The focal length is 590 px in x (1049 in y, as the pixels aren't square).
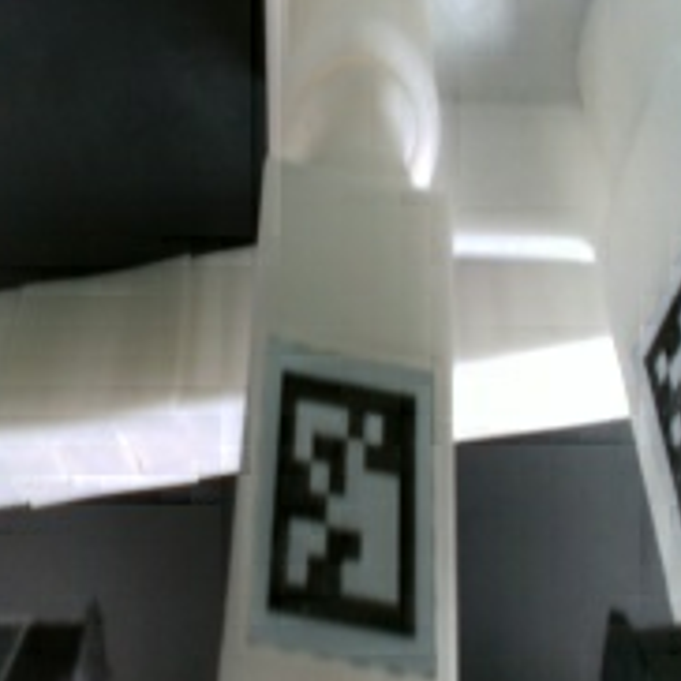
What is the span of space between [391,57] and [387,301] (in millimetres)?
29

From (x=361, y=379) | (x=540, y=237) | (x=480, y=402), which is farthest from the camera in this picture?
(x=480, y=402)

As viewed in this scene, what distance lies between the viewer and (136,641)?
27.6 centimetres

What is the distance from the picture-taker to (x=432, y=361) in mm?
86

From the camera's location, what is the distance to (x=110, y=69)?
13.8 centimetres

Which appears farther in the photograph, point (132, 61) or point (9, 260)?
point (9, 260)

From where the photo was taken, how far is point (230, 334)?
15.3 centimetres

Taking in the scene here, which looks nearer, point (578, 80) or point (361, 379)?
point (361, 379)

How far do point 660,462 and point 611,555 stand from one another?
6.53 inches

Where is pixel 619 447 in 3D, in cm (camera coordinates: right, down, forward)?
(10.0, 2.2, 21.7)

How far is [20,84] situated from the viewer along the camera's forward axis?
0.139m

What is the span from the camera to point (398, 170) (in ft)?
0.332

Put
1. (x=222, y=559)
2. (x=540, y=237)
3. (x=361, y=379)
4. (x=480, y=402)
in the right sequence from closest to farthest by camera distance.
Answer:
(x=361, y=379)
(x=540, y=237)
(x=480, y=402)
(x=222, y=559)

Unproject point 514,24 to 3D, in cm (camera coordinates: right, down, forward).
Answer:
(3.9, -4.0, 13.5)

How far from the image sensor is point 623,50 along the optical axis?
0.121 m

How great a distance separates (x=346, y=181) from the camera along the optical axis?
92mm

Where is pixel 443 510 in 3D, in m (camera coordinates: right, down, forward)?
(0.014, 0.013, 0.081)

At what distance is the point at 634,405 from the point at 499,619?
0.593 feet

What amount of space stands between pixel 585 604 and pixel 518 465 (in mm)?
79

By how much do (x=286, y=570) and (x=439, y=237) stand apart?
0.037 m

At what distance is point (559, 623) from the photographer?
279 millimetres

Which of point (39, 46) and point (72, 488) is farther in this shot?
point (72, 488)
